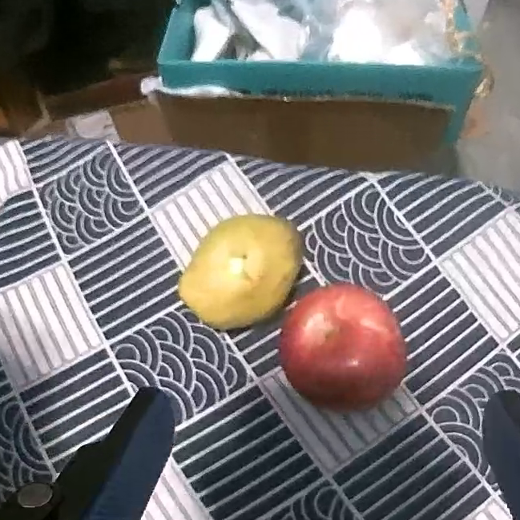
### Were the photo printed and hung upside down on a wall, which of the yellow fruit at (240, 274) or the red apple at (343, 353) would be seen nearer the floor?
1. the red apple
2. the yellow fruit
2

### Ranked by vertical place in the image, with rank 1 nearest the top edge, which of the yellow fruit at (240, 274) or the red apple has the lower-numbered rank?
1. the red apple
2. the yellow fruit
2

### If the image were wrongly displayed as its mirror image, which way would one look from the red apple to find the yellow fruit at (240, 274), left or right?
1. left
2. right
2

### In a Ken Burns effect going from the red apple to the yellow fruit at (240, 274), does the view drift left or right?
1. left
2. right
1

